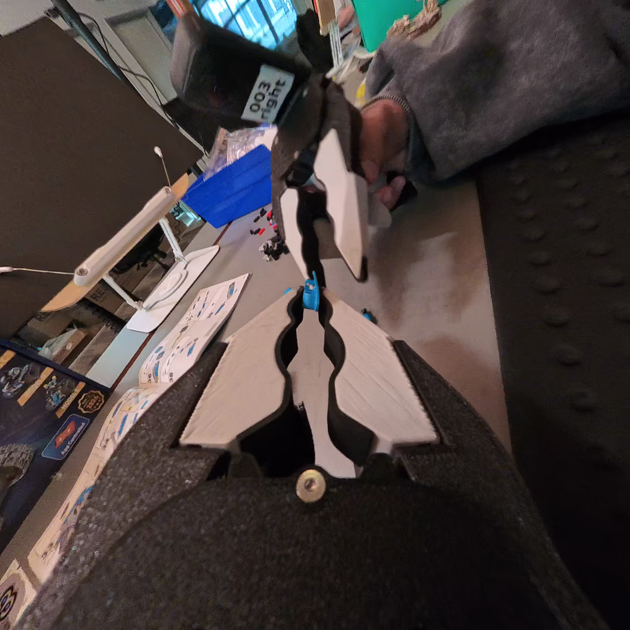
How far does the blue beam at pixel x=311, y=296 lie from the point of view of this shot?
approx. 125 mm
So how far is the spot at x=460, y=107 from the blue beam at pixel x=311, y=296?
approx. 237 mm
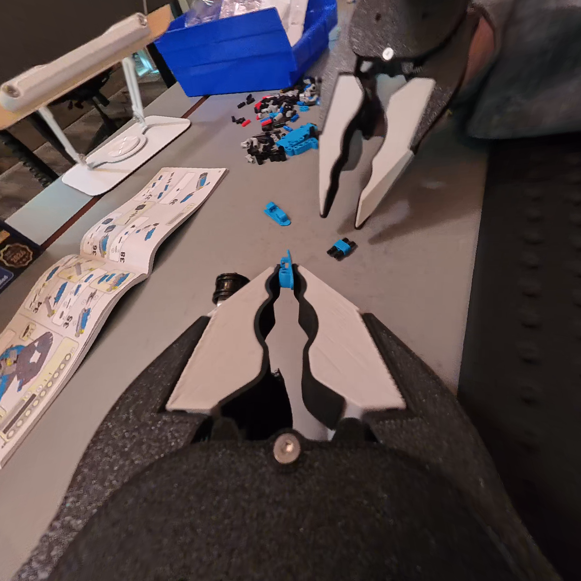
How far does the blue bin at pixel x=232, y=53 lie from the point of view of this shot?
approx. 421 mm
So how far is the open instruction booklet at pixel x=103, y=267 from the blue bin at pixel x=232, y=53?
approx. 425 mm
